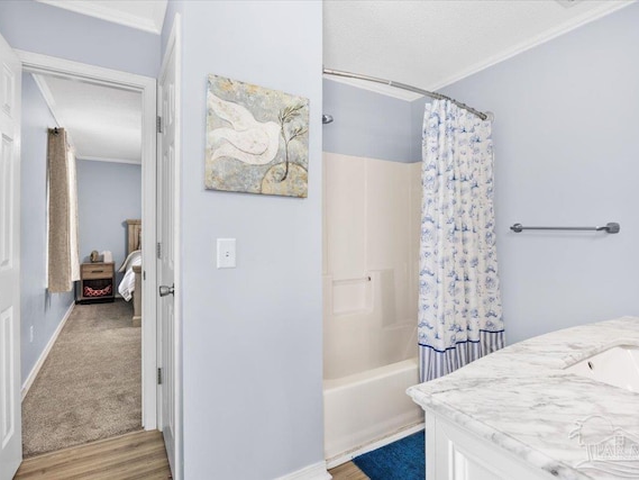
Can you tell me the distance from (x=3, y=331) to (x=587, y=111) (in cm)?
314

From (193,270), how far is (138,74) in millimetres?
1387

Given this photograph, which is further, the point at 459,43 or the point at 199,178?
the point at 459,43

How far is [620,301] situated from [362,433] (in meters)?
1.51

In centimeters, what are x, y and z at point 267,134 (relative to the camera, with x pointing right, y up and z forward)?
(-22, 45, 152)

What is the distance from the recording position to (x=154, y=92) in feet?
6.93

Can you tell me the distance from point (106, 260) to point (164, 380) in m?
4.82

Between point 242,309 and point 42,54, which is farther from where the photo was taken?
point 42,54

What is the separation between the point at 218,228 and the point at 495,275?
71.7 inches

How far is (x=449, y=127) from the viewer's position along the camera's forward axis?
216cm

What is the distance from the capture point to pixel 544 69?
217cm

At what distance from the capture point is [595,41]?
6.37ft

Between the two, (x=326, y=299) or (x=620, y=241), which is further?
(x=326, y=299)

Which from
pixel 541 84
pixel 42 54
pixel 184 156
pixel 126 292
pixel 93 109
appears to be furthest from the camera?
pixel 126 292

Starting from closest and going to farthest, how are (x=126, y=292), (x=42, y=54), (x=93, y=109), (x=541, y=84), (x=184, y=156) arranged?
1. (x=184, y=156)
2. (x=42, y=54)
3. (x=541, y=84)
4. (x=93, y=109)
5. (x=126, y=292)

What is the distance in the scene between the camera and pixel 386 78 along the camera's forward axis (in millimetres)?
2776

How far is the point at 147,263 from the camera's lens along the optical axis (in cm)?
217

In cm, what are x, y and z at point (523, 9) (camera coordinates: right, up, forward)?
(110, 124, 193)

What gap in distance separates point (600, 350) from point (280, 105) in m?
1.44

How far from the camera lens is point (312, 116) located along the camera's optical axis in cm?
167

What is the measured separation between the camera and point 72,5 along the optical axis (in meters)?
1.85

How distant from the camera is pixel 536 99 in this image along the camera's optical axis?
2.21 meters

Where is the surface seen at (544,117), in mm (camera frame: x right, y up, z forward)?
(1363, 743, 2174)
